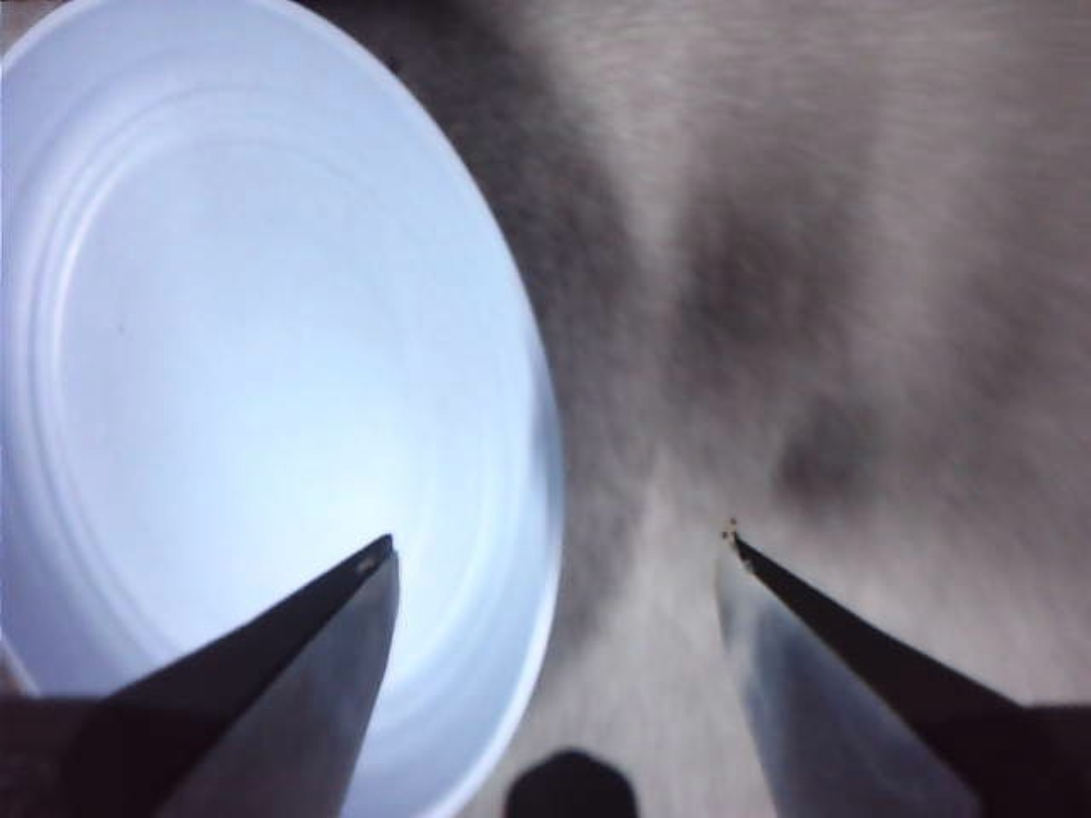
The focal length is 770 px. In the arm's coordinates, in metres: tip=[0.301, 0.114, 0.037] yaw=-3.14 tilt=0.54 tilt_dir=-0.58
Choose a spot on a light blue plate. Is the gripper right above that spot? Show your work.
Light blue plate: pixel (237, 375)
Going straight down, the gripper lands at: (622, 519)
Gap right in the picture ≈ -0.100 m
Gap up in the picture ≈ 0.027 m
Picture right, in the arm's axes = (cos(yaw), sin(yaw)) = (cos(-3.14), sin(-3.14)) = (-1.000, -0.002)
Picture up, in the arm's axes = (-sin(yaw), cos(yaw)) = (0.002, -1.000)
Move = gap right × picture right + gap up × picture up = -0.100 × (-1.000, -0.002) + 0.027 × (0.002, -1.000) = (0.100, -0.027) m
New position = tip + move = (0.301, 0.114) + (0.100, -0.027) = (0.401, 0.087) m
Distance to move = √(0.100² + (-0.027)²) = 0.104 m
Lined up (within 0.02 m)? 0.104 ≥ 0.02, so no
